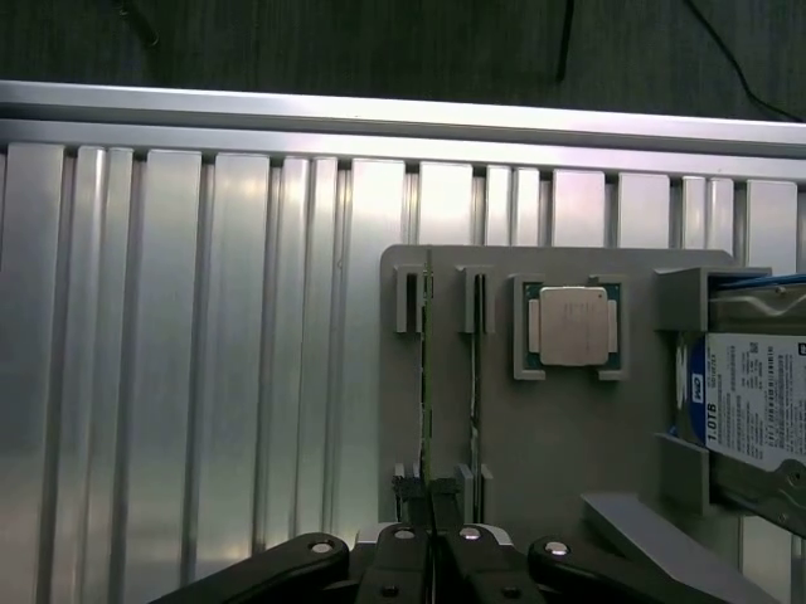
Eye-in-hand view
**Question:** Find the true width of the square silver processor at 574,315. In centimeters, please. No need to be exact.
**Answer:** Roughly 4 cm

